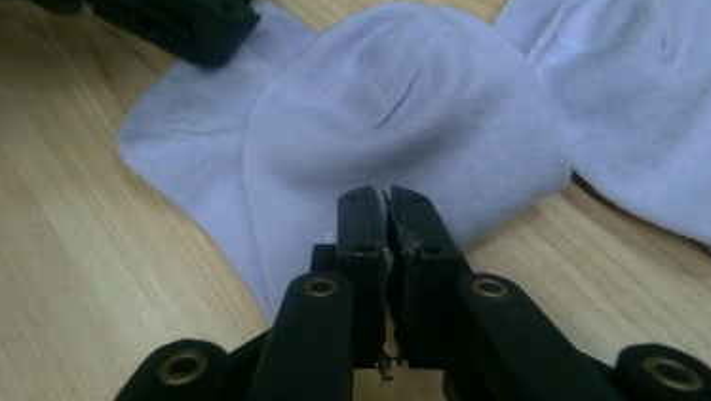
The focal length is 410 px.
Does pixel column 172, row 339 sit beyond the 60 millimeters mark from the camera? Write 1 for yes and 0 for no. -> 1
Pixel column 118, row 12 is less than 200 millimeters from camera, true? Write 1 for yes and 0 for no. -> 1
How far is pixel column 21, row 25 from me, looking through this camera? I need it in mm. Just the number. -> 149
please estimate depth for pixel column 436, row 227
I need it in mm. Just the number. -> 83
